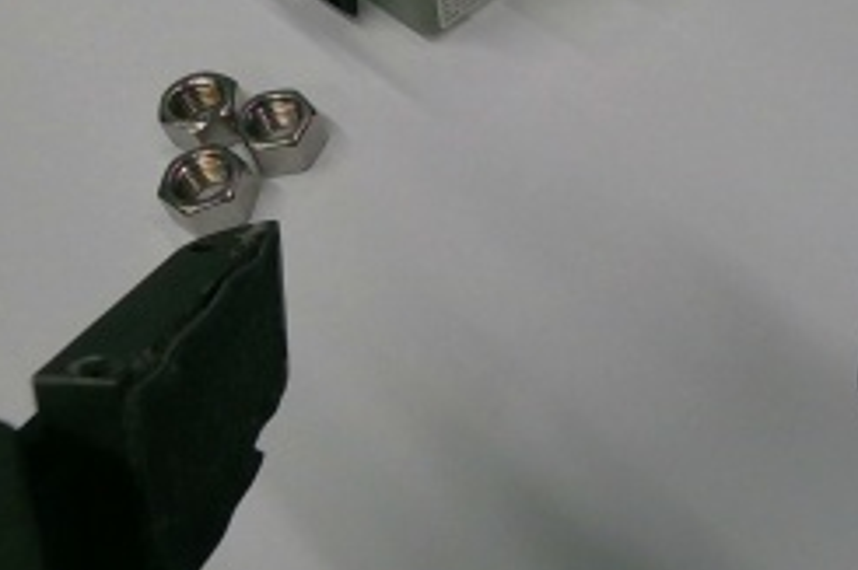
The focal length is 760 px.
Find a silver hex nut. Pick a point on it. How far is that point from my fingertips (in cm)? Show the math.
Where the fingertips would meet: pixel (559, 250), depth ≈ 11.2 cm
Silver hex nut: pixel (281, 124), depth ≈ 21.6 cm
Ahead = object depth - fingertip depth = 21.6 - 11.2 = 10.4 cm
Right of the fingertips ≈ -7.0 cm
Down from the fingertips ≈ -3.0 cm
Straight-line distance = sqrt(ahead^2 + right^2 + down^2) = sqrt(10.4^2 + (-7.0)^2 + (-3.0)^2) = 12.9 cm
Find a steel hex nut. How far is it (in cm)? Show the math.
Pixel: (208, 180)
Edge pixels: (159, 190), (257, 190)
Size in the image = 257 - 159 = 98 px
True size ≈ 2.4 cm
Distance = focal length * true size / size in the image = 760 * 2.4 / 98 = 18.6 cm
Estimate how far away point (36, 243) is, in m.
0.199
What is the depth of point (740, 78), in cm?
21.7
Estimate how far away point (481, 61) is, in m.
0.228
